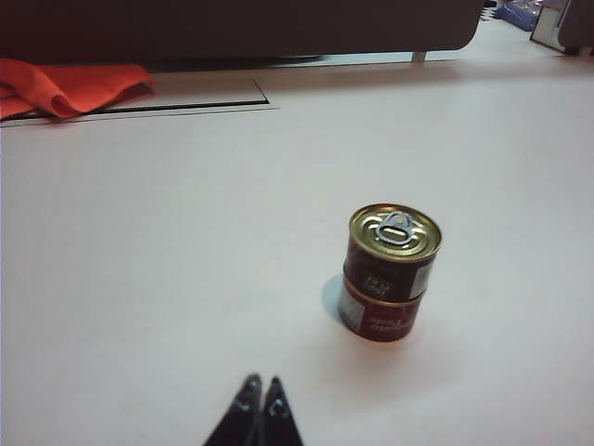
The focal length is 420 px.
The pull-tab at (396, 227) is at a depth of 10.1 inches.
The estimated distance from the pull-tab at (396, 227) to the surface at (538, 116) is 18.7 inches.
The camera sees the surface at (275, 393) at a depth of 9.6 inches.
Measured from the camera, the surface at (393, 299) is 9.9 inches away.
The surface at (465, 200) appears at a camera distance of 16.6 inches.
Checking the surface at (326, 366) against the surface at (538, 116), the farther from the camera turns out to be the surface at (538, 116).
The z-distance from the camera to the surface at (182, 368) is 9.9 inches.
